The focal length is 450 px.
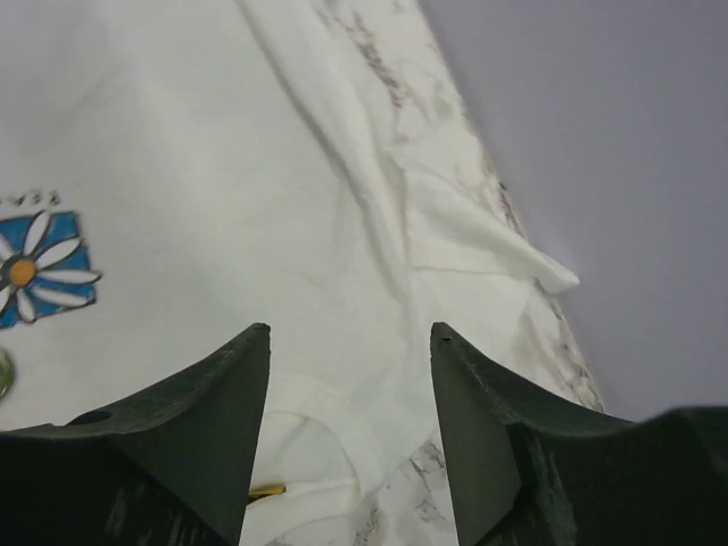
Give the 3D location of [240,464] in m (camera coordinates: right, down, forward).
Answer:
(-0.032, 0.047, 0.111)

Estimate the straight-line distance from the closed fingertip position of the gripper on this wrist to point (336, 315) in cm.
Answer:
22.7

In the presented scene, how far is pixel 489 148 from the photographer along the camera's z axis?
0.470 m

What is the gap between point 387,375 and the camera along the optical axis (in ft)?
1.267

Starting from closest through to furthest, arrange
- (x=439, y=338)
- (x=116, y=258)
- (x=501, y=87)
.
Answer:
(x=439, y=338), (x=116, y=258), (x=501, y=87)

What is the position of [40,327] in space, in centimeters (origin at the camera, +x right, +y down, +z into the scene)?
(-21.6, 3.4, 29.2)

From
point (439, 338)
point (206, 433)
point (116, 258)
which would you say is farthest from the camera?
point (116, 258)

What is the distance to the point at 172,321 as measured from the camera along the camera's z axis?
325 millimetres

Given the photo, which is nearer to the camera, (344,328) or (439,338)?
(439,338)

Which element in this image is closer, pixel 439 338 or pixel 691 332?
pixel 439 338

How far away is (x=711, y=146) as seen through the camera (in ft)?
1.015

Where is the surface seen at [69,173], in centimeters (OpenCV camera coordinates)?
(-21.0, -7.2, 31.1)

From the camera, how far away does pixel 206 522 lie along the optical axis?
8.8 centimetres

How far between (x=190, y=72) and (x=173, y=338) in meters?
0.211

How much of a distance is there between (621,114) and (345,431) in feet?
1.103

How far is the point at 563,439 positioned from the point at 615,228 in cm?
40.4

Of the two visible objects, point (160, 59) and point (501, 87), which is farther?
point (501, 87)

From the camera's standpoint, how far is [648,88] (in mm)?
325

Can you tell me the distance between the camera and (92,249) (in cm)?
31.1

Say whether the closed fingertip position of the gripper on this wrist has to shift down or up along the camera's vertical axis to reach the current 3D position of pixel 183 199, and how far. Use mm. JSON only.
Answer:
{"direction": "up", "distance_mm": 78}

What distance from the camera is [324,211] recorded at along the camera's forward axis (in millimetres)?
385

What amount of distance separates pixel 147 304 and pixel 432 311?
23.8cm

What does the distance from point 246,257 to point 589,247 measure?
1.041 ft

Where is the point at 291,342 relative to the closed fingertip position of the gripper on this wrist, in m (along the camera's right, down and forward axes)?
(-0.054, 0.034, 0.208)

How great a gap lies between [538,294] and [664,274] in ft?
0.389

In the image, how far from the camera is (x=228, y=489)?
10.2 cm

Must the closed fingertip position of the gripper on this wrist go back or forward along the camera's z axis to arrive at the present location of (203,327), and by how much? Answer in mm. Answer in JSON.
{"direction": "forward", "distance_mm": 183}
